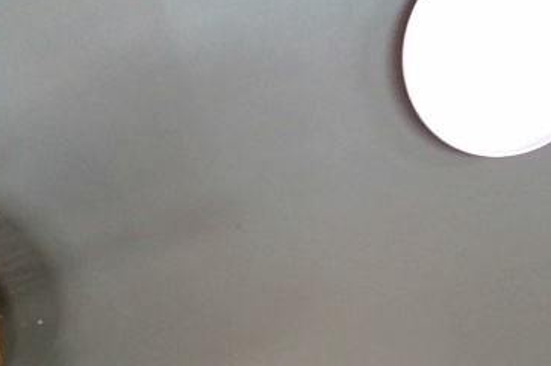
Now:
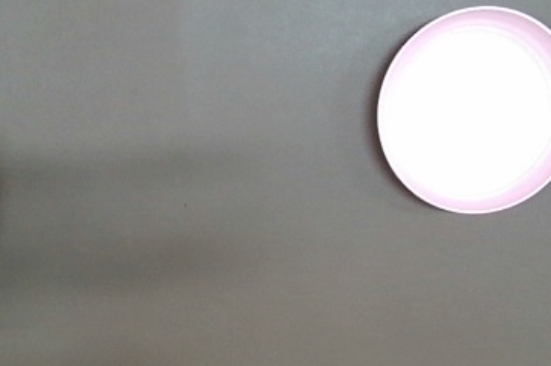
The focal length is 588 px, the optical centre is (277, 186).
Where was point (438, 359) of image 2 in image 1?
[522, 295]
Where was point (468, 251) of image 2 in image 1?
[527, 187]
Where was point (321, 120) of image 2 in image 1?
[349, 103]
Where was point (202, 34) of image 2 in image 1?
[203, 53]
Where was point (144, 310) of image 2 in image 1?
[228, 335]
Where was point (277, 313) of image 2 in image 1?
[356, 300]
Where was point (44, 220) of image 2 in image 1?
[104, 281]
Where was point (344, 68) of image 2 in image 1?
[358, 44]
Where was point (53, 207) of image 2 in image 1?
[109, 267]
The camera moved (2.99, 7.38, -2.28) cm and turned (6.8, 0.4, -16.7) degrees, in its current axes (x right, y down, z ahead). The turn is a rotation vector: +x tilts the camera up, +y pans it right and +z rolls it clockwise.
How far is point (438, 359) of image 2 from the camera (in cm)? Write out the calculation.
Same point in image 1: (522, 295)
Lens distortion: small
Without the rotation = (522, 295) rotated by (-6.8, -0.4, 16.7) degrees = (473, 436)
Parallax in y = 436 - 359 = 77 px
Pixels from centre = 436 - 186 = 250 px
Depth = (focal length · move down - pixels from centre · move ahead) / parallax = (588 · 7.38 - 250 · (-2.28)) / 77 = (4339.44 - (-570)) / 77 = 4909.44 / 77 = 63.8 cm
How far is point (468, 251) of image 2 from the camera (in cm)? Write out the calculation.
Same point in image 1: (527, 187)
Lens distortion: small
Without the rotation = (527, 187) rotated by (-6.8, -0.4, 16.7) degrees = (505, 328)
Parallax in y = 328 - 251 = 77 px
Pixels from centre = 328 - 186 = 142 px
Depth = (focal length · move down - pixels from centre · move ahead) / parallax = (588 · 7.38 - 142 · (-2.28)) / 77 = (4339.44 - (-323.76)) / 77 = 4663.2 / 77 = 60.6 cm
